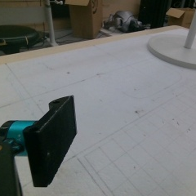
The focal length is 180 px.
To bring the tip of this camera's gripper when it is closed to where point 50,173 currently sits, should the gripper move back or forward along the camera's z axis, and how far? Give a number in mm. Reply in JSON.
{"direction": "back", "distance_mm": 34}

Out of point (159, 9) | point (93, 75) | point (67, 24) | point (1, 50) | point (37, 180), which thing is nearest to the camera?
point (37, 180)

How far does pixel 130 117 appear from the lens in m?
0.242

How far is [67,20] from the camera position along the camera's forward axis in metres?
2.528

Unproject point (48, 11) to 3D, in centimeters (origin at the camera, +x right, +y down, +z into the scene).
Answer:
(-48.6, -87.4, 185.9)

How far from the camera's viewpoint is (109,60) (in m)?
0.387

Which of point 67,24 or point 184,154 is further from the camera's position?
point 67,24

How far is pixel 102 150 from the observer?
199 millimetres

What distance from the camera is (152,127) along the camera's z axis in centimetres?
22.7

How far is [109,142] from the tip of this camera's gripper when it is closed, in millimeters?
107

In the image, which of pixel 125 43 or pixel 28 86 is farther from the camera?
pixel 125 43

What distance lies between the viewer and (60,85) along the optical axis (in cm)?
30.5

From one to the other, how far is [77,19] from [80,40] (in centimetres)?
26.4

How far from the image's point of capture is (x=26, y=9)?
5.906 feet

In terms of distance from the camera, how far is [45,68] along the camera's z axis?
13.75 inches

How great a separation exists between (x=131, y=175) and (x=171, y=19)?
3.032 m

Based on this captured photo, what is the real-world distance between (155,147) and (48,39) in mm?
2145

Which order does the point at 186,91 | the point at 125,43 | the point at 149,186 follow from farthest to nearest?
1. the point at 125,43
2. the point at 186,91
3. the point at 149,186

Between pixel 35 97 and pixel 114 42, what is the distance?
0.287 metres

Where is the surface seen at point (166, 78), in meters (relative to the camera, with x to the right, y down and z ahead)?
(0.134, -0.039, 0.334)

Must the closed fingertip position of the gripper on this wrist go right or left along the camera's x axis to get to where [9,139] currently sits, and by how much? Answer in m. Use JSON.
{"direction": "left", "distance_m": 0.063}

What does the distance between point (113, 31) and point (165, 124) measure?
8.573 ft

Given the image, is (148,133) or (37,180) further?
(148,133)

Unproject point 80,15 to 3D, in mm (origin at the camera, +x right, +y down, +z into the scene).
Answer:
(-211, -1042, 2274)

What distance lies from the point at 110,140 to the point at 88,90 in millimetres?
110

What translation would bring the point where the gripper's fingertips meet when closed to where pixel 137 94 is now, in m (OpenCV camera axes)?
(0.040, -0.014, 0.177)

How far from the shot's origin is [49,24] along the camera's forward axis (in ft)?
6.347
